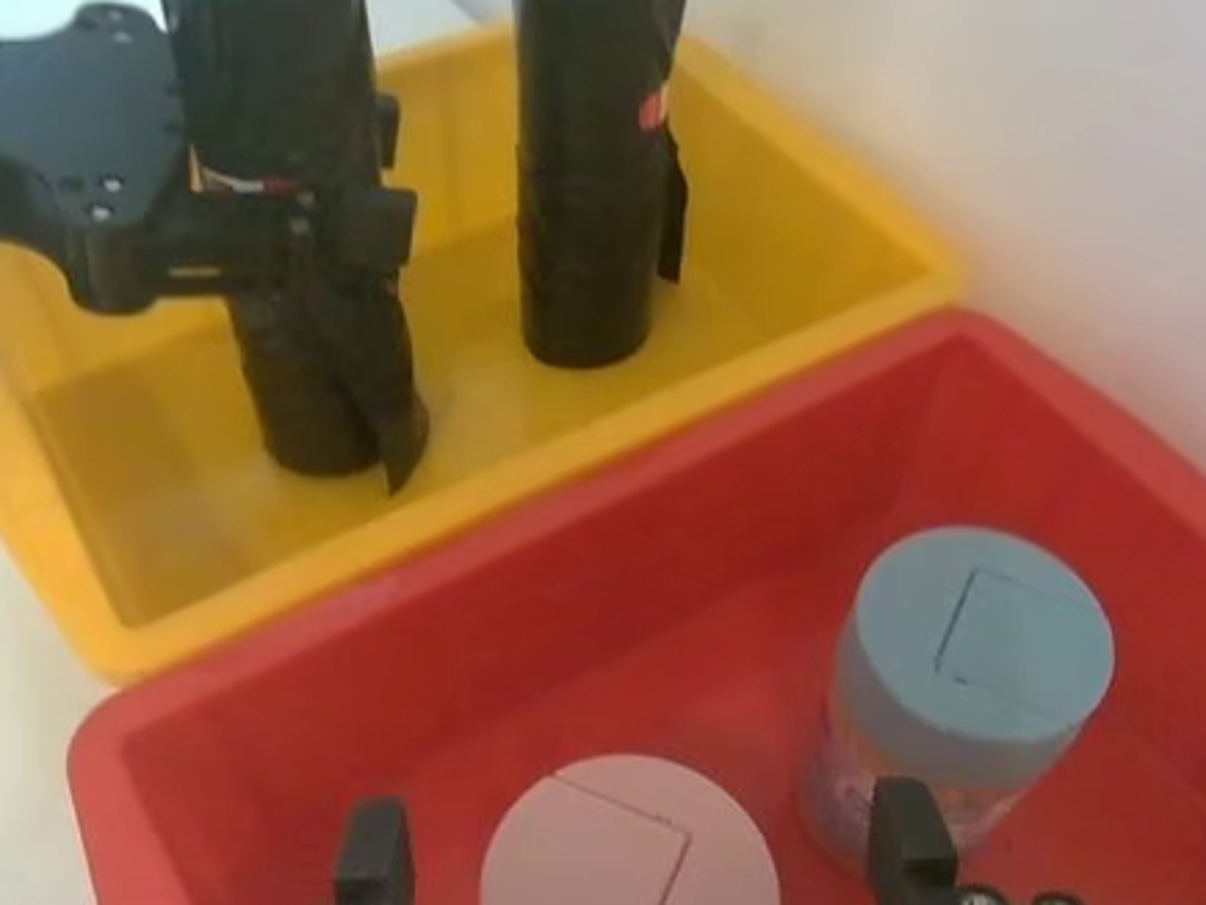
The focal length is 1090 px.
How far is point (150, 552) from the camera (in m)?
0.314
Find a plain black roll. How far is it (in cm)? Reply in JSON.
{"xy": [598, 150], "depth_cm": 28.7}
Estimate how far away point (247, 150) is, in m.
0.244
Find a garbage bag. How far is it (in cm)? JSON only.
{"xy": [289, 120], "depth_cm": 23.9}
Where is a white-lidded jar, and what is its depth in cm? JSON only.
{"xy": [632, 895], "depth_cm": 17.0}
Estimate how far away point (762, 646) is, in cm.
29.5
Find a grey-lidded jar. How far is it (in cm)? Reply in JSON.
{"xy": [966, 673], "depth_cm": 19.5}
